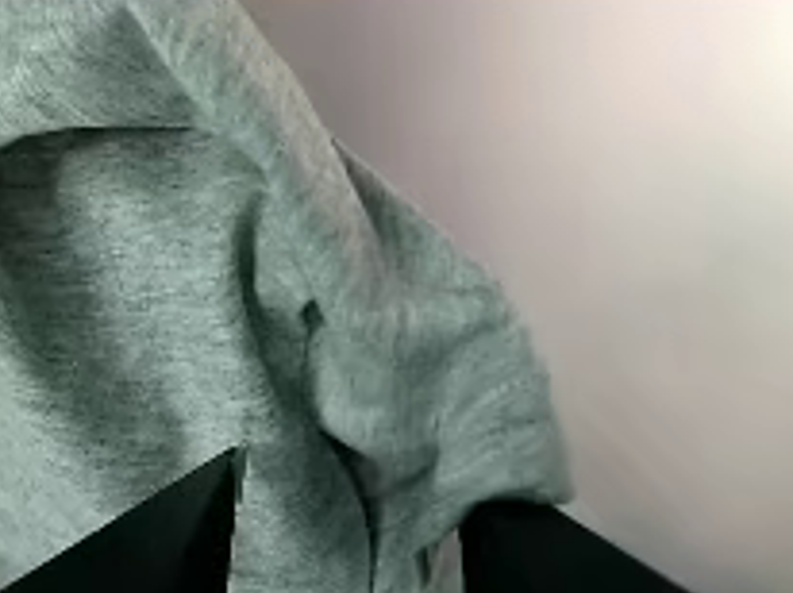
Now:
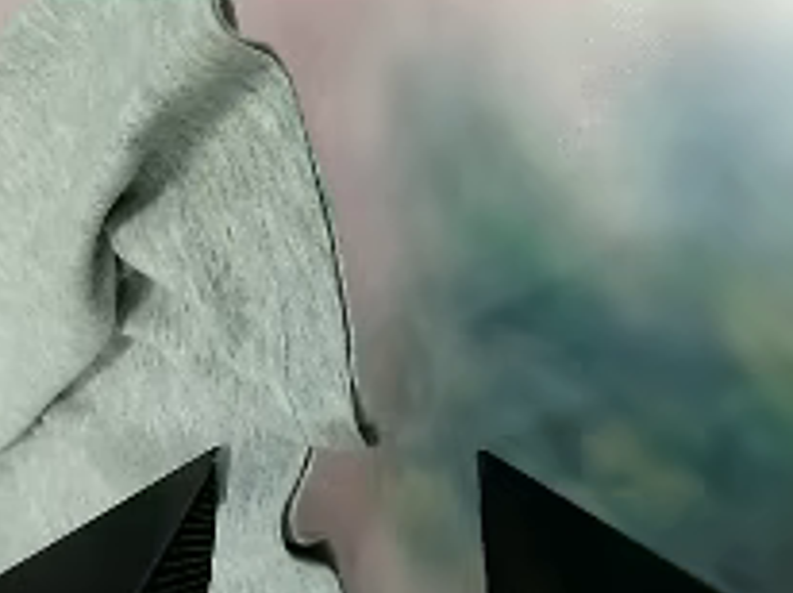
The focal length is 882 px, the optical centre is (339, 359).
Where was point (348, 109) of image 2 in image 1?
out of view
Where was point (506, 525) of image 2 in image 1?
on the gripper
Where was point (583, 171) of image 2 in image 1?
out of view
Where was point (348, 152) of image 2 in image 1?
out of view
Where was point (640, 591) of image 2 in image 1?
on the gripper
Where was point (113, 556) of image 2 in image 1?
on the gripper
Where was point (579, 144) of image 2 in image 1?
out of view
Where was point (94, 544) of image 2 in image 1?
on the gripper
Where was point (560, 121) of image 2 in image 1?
out of view
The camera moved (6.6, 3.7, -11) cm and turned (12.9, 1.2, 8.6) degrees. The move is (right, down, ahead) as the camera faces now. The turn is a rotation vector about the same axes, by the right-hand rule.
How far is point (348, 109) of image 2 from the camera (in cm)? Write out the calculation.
Same point in image 1: out of view, so can't triangulate
Estimated depth ≈ 18.8 cm
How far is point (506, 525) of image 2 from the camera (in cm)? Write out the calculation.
Same point in image 1: it moves with the camera, so can't triangulate
Estimated depth ≈ 14.5 cm
